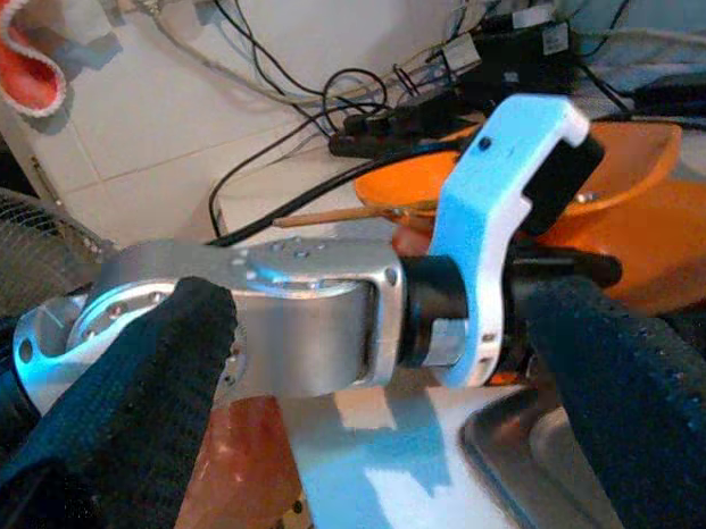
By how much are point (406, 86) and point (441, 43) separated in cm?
8.5

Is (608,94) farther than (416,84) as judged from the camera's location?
No

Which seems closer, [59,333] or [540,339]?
[540,339]

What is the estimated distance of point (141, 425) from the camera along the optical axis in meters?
0.064

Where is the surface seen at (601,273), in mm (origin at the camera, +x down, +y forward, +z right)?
(4, 197, 108)

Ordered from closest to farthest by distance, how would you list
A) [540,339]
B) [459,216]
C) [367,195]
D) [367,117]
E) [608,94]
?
[540,339], [459,216], [367,195], [608,94], [367,117]

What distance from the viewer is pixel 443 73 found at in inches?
29.45

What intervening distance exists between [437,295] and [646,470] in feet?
0.352

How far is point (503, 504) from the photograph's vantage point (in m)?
0.167

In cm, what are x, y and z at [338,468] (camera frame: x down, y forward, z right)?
(9.0, 20.3, -0.7)

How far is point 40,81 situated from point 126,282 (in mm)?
634

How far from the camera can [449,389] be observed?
0.222m

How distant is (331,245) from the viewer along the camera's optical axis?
17.7 centimetres

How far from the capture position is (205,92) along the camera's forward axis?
27.79 inches

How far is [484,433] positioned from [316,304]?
9.5 centimetres

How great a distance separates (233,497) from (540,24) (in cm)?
65.6

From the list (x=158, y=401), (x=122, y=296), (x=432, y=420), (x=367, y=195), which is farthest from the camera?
(x=367, y=195)

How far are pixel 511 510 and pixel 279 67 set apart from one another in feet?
2.323

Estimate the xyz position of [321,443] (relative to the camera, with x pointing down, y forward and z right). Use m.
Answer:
(0.085, 0.218, -0.016)

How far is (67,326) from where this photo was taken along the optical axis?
0.541 ft

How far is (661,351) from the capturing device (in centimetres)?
6.7

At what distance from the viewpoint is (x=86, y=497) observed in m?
0.055

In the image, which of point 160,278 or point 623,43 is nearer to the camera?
point 160,278
